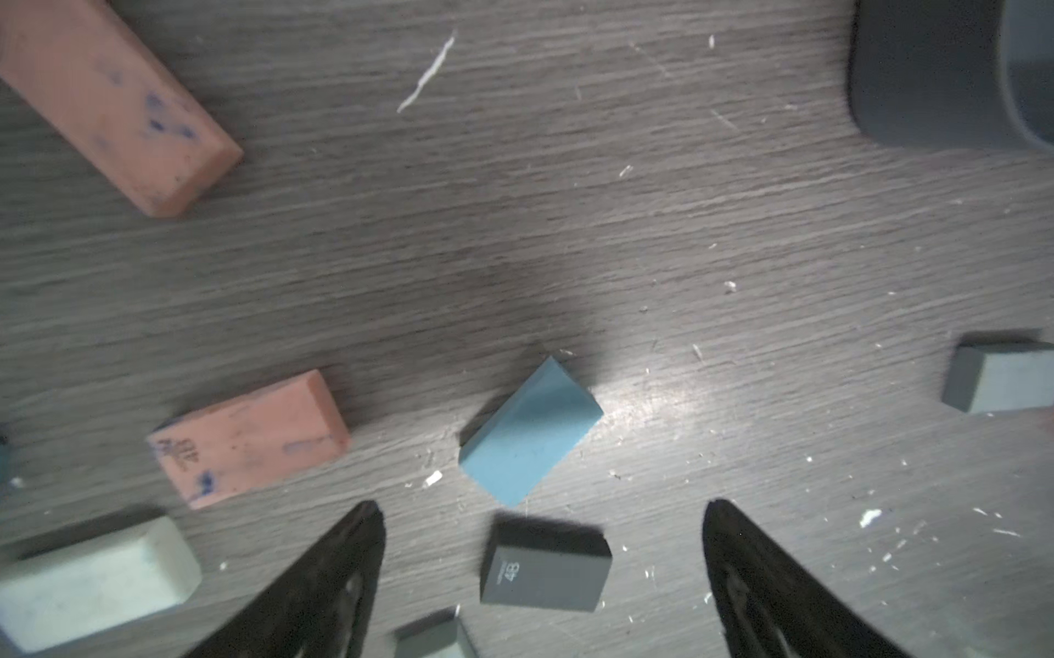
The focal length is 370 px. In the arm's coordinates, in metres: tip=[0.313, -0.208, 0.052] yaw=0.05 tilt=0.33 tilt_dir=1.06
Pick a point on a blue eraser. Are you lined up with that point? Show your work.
Blue eraser: at (530, 434)
Where the gripper would land: (522, 466)
Error right in the image ≈ 0.003 m
Error up in the image ≈ 0.010 m
Image right, in the arm's axes = (cos(yaw), sin(yaw)) = (cos(0.05), sin(0.05)) = (0.999, 0.050)
Image up, in the arm's axes = (-sin(yaw), cos(yaw)) = (-0.050, 0.999)
Move = error right × image right + error up × image up = 0.003 × (0.999, 0.050) + 0.010 × (-0.050, 0.999) = (0.002, 0.010) m
Goal = tip + move = (0.313, -0.208) + (0.002, 0.010) = (0.315, -0.198) m
Distance to move = √(0.002² + 0.010²) = 0.010 m
Lined up (within 0.02 m)? 0.010 < 0.02, so yes
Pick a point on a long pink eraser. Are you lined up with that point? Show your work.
Long pink eraser: at (114, 103)
Where the gripper would land: (522, 466)
Error right in the image ≈ -0.093 m
Error up in the image ≈ 0.097 m
Image right, in the arm's axes = (cos(yaw), sin(yaw)) = (cos(0.05), sin(0.05)) = (0.999, 0.050)
Image up, in the arm's axes = (-sin(yaw), cos(yaw)) = (-0.050, 0.999)
Move = error right × image right + error up × image up = -0.093 × (0.999, 0.050) + 0.097 × (-0.050, 0.999) = (-0.098, 0.092) m
Goal = tip + move = (0.313, -0.208) + (-0.098, 0.092) = (0.215, -0.116) m
Distance to move = √((-0.098)² + 0.092²) = 0.134 m
Lined up (within 0.02 m)? 0.134 ≥ 0.02, so no
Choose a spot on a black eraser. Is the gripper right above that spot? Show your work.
Black eraser: at (545, 569)
Where the gripper would land: (522, 466)
Error right in the image ≈ 0.009 m
Error up in the image ≈ -0.040 m
Image right, in the arm's axes = (cos(yaw), sin(yaw)) = (cos(0.05), sin(0.05)) = (0.999, 0.050)
Image up, in the arm's axes = (-sin(yaw), cos(yaw)) = (-0.050, 0.999)
Move = error right × image right + error up × image up = 0.009 × (0.999, 0.050) + (-0.040) × (-0.050, 0.999) = (0.011, -0.040) m
Goal = tip + move = (0.313, -0.208) + (0.011, -0.040) = (0.324, -0.248) m
Distance to move = √(0.011² + (-0.040)²) = 0.041 m
Lined up (within 0.02 m)? 0.041 ≥ 0.02, so no
